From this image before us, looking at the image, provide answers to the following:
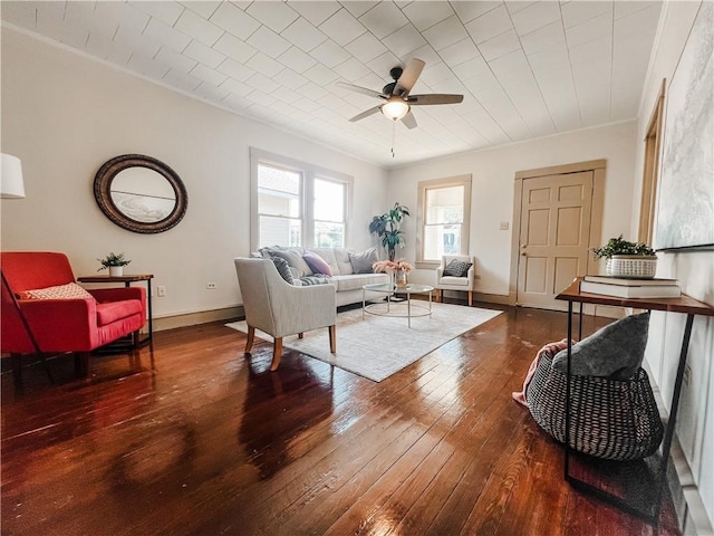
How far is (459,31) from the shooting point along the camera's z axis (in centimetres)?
225

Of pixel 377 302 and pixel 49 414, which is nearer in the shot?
pixel 49 414

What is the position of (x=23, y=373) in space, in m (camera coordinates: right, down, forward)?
(-2.37, 0.75, 2.09)

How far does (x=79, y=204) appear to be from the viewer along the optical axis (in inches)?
106

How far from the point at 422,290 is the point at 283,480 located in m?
2.64

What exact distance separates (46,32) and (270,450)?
11.9ft

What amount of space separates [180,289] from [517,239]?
4.82m

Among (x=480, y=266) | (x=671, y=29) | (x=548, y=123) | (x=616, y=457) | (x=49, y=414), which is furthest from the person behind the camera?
(x=480, y=266)

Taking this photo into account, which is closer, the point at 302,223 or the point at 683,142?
the point at 683,142

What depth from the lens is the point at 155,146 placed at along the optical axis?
3117 millimetres

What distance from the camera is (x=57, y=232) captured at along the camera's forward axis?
8.45 feet

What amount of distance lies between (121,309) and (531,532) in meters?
2.80

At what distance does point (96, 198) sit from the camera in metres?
2.76

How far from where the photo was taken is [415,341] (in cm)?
284

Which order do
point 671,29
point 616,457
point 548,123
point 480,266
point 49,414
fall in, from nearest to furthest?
1. point 616,457
2. point 49,414
3. point 671,29
4. point 548,123
5. point 480,266

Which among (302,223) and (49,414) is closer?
(49,414)

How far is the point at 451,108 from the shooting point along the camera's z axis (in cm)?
350

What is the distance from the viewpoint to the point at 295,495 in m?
1.08

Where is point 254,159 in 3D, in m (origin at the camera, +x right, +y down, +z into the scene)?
(-1.37, -1.46, 3.93)

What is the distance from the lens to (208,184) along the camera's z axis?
353 cm

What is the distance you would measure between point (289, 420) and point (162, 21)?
9.73 ft

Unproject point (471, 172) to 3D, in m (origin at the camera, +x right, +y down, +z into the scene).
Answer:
(2.00, -1.67, 5.12)

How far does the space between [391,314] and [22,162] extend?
151 inches
